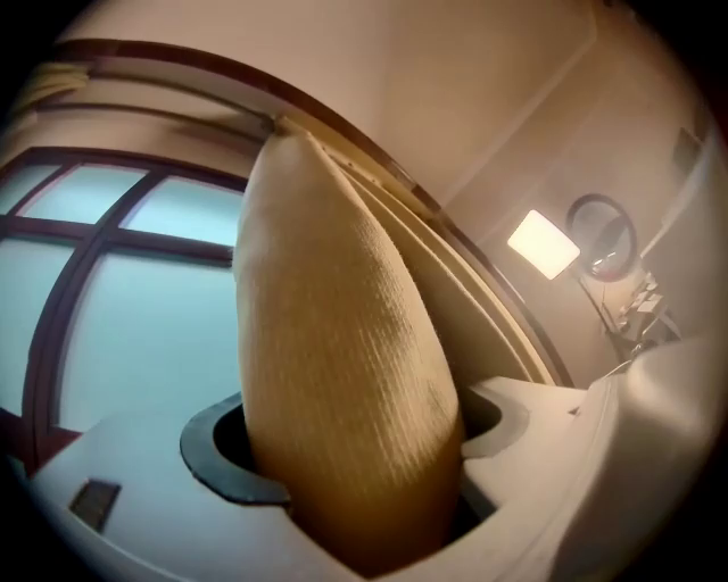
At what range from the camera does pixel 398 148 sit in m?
1.06

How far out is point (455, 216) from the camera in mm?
1694

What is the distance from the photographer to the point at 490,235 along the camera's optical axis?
56.80 inches

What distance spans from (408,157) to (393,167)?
0.63 metres

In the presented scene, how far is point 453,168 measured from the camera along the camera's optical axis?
1355mm

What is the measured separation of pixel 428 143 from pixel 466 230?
0.95 meters

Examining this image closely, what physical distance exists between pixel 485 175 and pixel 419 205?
1315 millimetres

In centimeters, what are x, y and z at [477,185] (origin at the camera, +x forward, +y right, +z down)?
(151.9, 127.1, -113.7)

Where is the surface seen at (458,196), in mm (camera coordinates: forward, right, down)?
(1664, 1104, -1056)

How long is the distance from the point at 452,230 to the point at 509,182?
1.07 metres

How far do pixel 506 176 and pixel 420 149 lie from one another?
1073 millimetres

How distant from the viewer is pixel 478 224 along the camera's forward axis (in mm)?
1529

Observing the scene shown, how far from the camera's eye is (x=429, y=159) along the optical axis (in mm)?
1209

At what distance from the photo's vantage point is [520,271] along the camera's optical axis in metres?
1.22

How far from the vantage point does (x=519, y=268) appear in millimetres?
1233

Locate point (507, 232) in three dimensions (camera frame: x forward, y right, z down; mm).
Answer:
(1331, 1418, -548)

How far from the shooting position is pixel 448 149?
1.17 metres
